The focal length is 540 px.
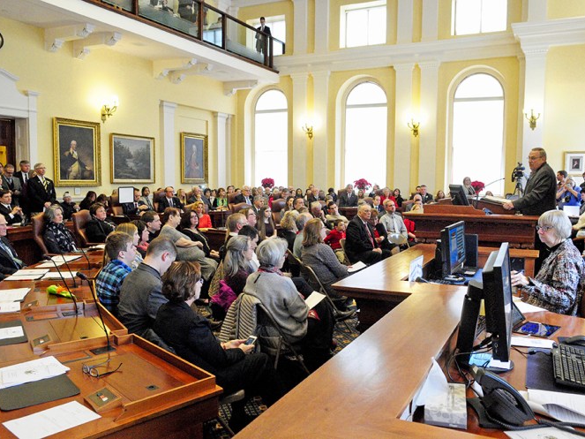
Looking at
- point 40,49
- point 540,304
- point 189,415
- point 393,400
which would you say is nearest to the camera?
point 393,400

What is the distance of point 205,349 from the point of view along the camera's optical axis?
284cm

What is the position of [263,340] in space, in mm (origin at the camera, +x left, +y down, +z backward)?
(193, 805, -3569)

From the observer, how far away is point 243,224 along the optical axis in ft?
20.1

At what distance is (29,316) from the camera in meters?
3.37

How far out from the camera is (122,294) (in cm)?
350

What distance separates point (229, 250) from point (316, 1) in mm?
12825

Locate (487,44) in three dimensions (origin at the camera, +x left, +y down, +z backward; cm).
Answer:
(-493, -442, -1339)

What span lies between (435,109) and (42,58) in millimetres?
9337

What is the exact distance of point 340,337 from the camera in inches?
205

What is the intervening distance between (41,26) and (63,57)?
32.5 inches

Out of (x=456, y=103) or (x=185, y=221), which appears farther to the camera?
(x=456, y=103)

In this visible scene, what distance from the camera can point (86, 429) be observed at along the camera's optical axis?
72.9 inches

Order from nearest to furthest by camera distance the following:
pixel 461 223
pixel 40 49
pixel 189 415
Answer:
pixel 189 415
pixel 461 223
pixel 40 49

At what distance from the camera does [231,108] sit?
1653 cm

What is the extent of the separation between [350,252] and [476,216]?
5.99 feet

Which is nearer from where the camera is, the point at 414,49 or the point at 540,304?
the point at 540,304

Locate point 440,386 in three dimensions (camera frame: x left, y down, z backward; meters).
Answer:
(-0.50, 0.57, -1.80)

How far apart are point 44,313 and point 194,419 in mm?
1776

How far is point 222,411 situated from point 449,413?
95.5 inches

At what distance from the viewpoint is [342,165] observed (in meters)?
16.0

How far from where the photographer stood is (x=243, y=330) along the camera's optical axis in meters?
3.52

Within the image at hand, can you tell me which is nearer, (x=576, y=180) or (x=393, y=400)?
(x=393, y=400)
